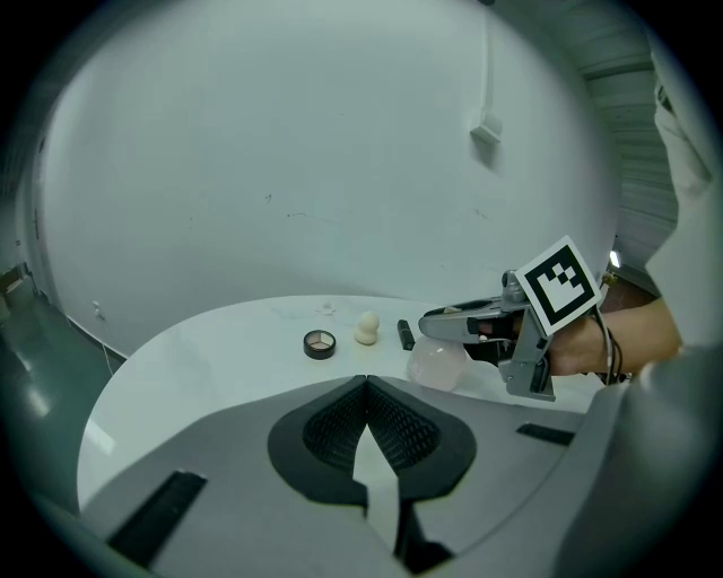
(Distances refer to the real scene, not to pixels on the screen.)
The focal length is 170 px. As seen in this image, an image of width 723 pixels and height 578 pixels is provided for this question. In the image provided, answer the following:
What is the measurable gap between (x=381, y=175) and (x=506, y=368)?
0.443m

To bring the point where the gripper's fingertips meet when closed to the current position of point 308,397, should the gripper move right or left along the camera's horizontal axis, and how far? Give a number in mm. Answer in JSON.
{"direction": "left", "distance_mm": 36}

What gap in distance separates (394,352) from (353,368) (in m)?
0.086

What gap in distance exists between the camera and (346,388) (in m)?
0.089

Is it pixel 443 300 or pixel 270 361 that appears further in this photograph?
pixel 443 300

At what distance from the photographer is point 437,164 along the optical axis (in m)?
0.367

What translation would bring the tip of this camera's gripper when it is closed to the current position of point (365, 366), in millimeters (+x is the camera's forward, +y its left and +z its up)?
(142, 6, -65)

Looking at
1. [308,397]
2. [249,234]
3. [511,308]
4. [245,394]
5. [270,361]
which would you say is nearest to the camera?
[308,397]

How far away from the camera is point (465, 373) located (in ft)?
0.873

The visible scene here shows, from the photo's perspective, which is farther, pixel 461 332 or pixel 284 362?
pixel 284 362

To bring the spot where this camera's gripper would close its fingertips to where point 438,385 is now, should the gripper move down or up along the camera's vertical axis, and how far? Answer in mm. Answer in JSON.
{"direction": "down", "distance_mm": 77}

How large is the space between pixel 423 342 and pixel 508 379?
11.2 cm

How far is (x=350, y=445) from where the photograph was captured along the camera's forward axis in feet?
0.266

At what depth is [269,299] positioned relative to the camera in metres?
0.346

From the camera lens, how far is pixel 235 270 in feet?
1.363

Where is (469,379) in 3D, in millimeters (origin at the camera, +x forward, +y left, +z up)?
(251, -185, -158)

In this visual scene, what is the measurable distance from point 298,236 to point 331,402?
16.17 inches

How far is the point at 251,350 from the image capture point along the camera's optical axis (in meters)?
0.220

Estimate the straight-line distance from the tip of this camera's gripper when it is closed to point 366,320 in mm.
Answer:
167

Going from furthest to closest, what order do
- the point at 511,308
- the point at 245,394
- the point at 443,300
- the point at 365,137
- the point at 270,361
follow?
the point at 443,300 > the point at 365,137 > the point at 270,361 > the point at 245,394 > the point at 511,308

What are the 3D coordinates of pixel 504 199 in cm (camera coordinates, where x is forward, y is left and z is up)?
(41.9, -45.3, 29.4)

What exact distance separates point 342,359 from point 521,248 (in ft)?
2.374

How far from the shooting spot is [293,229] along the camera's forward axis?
15.60 inches

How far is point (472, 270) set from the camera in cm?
50.7

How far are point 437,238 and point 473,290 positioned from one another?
24.8cm

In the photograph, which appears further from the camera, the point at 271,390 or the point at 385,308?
the point at 385,308

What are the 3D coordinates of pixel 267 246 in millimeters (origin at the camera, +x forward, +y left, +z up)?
(404, 252, 114)
